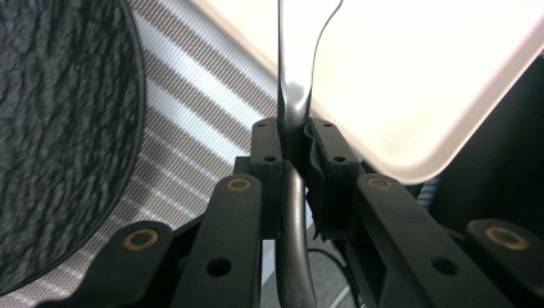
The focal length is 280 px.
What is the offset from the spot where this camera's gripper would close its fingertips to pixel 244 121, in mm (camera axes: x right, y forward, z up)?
(-21, 55, 15)

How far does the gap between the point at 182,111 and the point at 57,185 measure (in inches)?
2.79

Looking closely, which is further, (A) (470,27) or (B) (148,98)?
(A) (470,27)

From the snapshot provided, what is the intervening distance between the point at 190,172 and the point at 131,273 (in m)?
0.12

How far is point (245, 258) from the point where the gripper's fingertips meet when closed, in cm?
6.3

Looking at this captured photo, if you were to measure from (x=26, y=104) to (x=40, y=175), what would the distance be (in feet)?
0.11

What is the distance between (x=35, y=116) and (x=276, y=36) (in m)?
0.13

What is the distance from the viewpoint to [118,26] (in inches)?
4.88

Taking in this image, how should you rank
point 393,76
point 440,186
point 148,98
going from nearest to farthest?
1. point 148,98
2. point 393,76
3. point 440,186

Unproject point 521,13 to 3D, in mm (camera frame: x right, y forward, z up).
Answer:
(168, 187, 95)

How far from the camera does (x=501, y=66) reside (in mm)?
190

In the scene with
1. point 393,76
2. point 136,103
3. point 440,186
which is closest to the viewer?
point 136,103

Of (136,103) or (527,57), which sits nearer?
(136,103)

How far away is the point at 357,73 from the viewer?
0.556ft

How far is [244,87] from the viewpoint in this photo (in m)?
0.16

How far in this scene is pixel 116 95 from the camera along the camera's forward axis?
13.0 centimetres

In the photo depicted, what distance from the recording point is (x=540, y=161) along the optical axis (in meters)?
0.20

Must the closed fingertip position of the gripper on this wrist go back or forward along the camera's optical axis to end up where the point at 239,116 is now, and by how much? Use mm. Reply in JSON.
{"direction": "forward", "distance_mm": 54}

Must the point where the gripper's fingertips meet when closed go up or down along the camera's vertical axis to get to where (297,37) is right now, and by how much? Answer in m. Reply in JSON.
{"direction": "up", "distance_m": 0.034}

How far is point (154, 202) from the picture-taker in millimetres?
160

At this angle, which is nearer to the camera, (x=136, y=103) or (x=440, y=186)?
(x=136, y=103)

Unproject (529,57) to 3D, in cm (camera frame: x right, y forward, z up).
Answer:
(17.2, 18.5, 6.5)

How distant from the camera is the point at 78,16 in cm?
12.4

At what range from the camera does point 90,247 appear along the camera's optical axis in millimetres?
157

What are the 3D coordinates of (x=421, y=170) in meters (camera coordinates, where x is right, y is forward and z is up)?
(0.101, 0.188, -0.011)

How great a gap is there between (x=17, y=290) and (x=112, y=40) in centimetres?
14.8

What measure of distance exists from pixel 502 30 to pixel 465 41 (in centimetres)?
3.0
